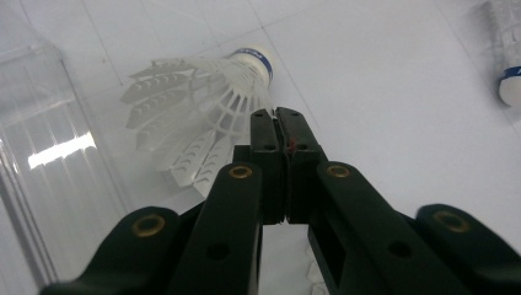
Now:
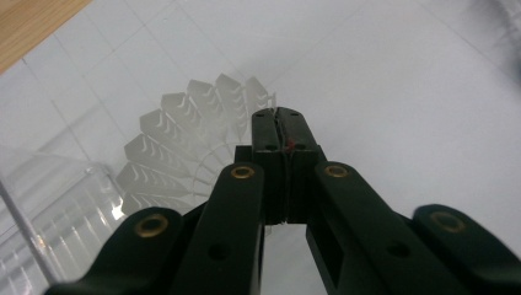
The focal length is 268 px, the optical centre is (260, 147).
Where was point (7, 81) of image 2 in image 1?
out of view
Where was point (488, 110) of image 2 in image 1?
[464, 107]
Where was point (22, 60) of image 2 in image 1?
out of view
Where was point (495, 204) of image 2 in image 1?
[450, 189]
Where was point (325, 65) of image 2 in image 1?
[336, 21]
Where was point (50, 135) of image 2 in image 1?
out of view
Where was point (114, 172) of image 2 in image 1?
[71, 61]
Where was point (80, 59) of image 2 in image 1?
out of view
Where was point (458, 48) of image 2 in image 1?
[453, 46]
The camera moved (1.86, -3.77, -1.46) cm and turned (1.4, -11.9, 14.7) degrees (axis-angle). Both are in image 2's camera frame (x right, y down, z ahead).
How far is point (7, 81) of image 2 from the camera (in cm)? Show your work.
Match in image 1: out of view, so can't triangulate
Depth by eye: about 21.3 cm
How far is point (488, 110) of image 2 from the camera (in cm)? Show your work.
Match in image 1: (464, 107)
Lens distortion: small
With the camera's turn undone = (464, 107) rotated by (-1.4, 11.9, -14.7) degrees = (546, 37)
Disparity in y = 37 - 110 = -73 px
Pixels from centre = 37 - 147 = -110 px
Depth = (focal length * move down - pixels from centre * move ahead) / disparity = (268 * (-3.77) - (-110) * (-1.46)) / (-73) = (-1010.36 - 160.6) / (-73) = -1170.96 / (-73) = 16.0 cm
